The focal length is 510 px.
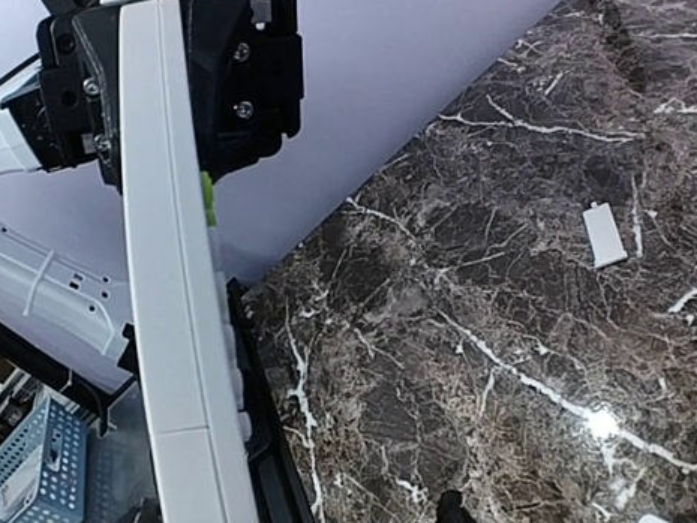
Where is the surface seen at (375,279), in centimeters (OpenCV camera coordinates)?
(2.7, 1.8, 51.7)

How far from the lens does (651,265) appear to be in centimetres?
33.0

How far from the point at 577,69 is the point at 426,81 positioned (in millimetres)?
207

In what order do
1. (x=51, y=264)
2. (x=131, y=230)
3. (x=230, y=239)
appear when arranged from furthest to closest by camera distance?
1. (x=230, y=239)
2. (x=51, y=264)
3. (x=131, y=230)

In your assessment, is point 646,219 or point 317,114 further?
point 317,114

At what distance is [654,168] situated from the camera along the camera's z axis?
14.79 inches

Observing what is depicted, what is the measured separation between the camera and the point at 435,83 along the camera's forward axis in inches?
25.75

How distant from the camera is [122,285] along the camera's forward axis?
0.442 meters

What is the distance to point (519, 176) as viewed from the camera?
476 mm

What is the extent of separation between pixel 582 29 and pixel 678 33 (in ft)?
0.456

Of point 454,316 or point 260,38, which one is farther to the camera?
point 454,316

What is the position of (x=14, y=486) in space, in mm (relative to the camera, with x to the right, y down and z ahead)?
(-534, 367, 651)

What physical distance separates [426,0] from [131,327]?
1.732 ft

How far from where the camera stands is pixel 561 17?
60.2 cm

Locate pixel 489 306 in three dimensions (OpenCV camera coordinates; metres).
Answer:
(0.115, 0.036, 0.406)

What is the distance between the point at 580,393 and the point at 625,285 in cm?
8.7

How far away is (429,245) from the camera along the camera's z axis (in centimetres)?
49.8

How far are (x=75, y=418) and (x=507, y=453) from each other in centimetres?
63.8

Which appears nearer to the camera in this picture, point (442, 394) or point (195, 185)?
point (195, 185)

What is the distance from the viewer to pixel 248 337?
0.587 m

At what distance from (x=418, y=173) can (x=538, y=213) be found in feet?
0.613

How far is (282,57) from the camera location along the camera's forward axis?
0.182 m

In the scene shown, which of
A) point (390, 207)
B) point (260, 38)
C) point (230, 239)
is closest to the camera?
point (260, 38)
